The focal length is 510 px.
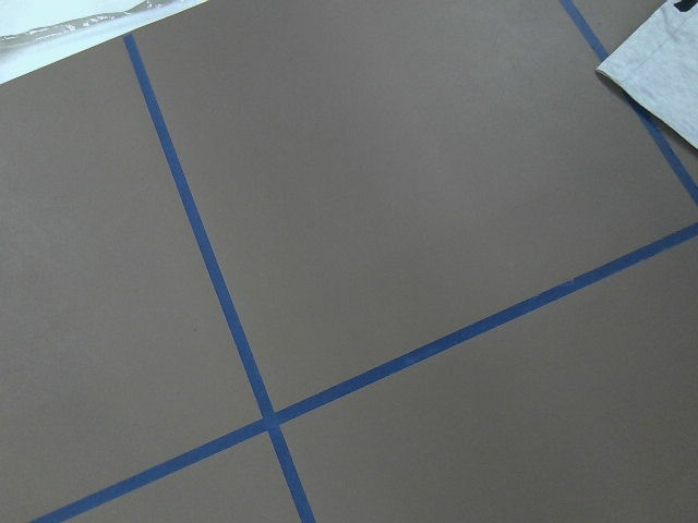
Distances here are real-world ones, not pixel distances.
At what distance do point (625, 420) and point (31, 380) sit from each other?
1.564ft

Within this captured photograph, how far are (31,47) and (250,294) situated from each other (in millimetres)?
352

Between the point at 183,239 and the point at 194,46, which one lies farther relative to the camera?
the point at 194,46

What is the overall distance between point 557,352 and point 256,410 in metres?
0.244

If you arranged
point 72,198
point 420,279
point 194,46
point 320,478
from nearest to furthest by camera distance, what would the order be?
point 320,478 → point 420,279 → point 72,198 → point 194,46

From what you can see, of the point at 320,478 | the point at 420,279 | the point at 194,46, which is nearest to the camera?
the point at 320,478

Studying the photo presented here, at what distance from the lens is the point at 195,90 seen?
47.9 centimetres

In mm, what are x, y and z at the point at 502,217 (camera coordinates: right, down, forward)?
(130, -40, 433)

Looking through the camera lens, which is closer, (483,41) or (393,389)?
(393,389)

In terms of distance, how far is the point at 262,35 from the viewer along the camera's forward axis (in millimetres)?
491

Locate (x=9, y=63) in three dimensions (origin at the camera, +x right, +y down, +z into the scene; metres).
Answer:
(-0.341, -0.202, 0.505)

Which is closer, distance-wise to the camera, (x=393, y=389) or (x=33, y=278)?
(x=393, y=389)

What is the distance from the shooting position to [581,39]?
0.473 m

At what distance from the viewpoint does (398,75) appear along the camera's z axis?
1.552ft

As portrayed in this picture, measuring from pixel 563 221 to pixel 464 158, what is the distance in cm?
10.0

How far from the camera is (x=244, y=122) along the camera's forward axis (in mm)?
468

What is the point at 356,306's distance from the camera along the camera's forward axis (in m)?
0.421

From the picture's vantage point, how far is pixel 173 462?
397mm

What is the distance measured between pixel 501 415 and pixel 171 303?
0.283 meters

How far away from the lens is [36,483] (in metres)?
0.398

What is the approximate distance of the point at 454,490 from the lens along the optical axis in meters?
0.382

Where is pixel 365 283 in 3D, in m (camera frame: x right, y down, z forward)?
(0.014, 0.016, 0.425)

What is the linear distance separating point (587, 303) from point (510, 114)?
17.9cm
